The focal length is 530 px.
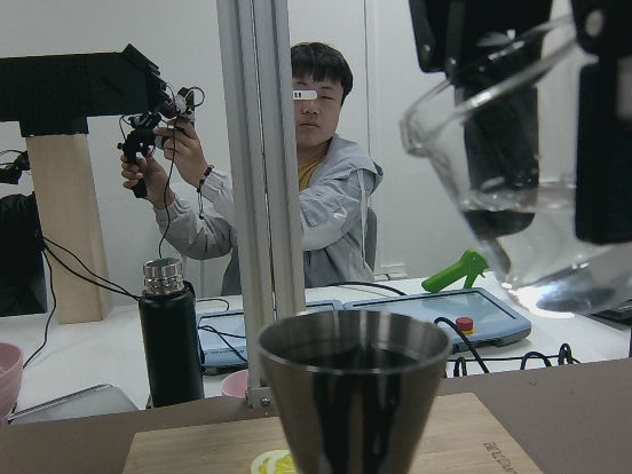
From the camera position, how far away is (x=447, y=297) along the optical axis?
108.8 centimetres

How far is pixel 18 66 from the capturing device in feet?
3.355

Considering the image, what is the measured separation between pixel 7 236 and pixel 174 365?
3.489 ft

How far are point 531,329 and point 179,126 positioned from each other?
78.5 cm

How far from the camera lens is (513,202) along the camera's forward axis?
0.162 m

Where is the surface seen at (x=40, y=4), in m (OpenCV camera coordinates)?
(-1.118, -0.947, 2.171)

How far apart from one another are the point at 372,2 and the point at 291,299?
2.147 m

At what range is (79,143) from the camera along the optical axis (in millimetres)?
1087

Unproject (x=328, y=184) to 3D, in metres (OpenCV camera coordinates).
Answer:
(0.029, -0.126, 1.292)

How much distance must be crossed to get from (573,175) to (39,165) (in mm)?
1119

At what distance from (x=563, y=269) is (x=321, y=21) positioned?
2.382 m

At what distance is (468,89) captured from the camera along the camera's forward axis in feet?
0.533

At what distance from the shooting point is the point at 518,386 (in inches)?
22.34

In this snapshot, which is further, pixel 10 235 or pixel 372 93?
pixel 372 93

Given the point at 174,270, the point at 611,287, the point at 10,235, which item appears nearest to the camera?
the point at 611,287

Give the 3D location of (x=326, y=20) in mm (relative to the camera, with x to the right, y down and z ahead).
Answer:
(47, -947, 2353)

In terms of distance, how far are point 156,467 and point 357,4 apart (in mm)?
2291

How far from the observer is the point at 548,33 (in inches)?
5.53

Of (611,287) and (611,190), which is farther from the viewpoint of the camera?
(611,287)

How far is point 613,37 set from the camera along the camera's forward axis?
0.126 meters

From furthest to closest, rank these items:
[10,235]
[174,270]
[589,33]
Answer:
[10,235]
[174,270]
[589,33]

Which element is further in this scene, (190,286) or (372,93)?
(372,93)

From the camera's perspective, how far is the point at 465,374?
25.53 inches
